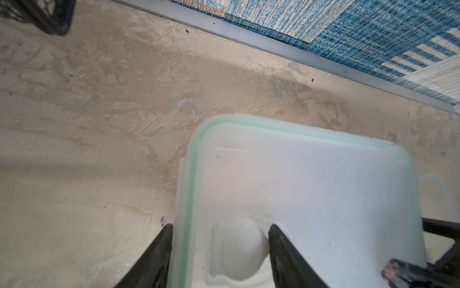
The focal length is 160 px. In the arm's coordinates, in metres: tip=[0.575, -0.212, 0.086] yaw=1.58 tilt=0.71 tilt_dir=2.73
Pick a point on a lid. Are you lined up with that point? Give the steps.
Lid: at (331, 184)
Spot straight below the gripper: (200, 207)
Error right in the picture ≈ 0.093 m
Error up in the picture ≈ 0.022 m
Picture right, in the arm's axes = (cos(yaw), sin(yaw)) = (cos(1.58), sin(1.58)) = (-0.009, 1.000)
Picture up, in the arm's axes = (-sin(yaw), cos(yaw)) = (-1.000, -0.009)
Move = error right × picture right + error up × picture up = 0.093 × (-0.009, 1.000) + 0.022 × (-1.000, -0.009) = (-0.023, 0.093) m
Goal = tip + move = (0.575, -0.212) + (-0.023, 0.093) = (0.552, -0.119) m
Length of the move = √((-0.023)² + 0.093²) = 0.096 m
Lined up (within 0.02 m)? 0.096 ≥ 0.02, so no
